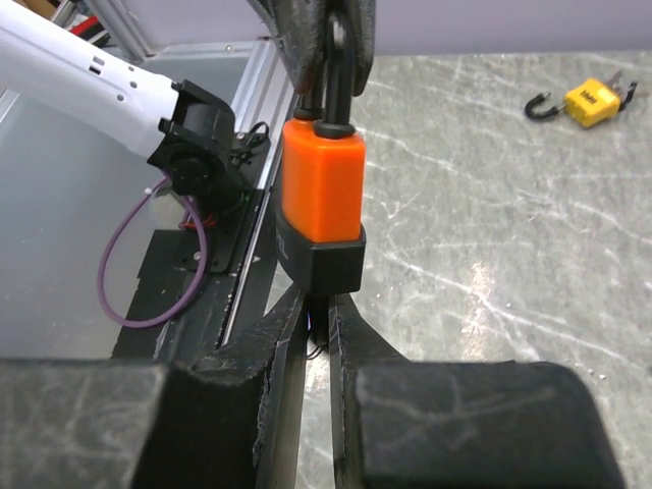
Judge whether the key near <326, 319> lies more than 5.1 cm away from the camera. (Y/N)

Y.

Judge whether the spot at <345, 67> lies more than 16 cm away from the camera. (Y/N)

N.

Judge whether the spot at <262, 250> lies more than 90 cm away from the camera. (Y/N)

N.

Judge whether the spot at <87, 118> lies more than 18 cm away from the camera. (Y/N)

Y.

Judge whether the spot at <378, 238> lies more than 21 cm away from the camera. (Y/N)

Y.

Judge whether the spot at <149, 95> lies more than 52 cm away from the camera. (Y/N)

N.

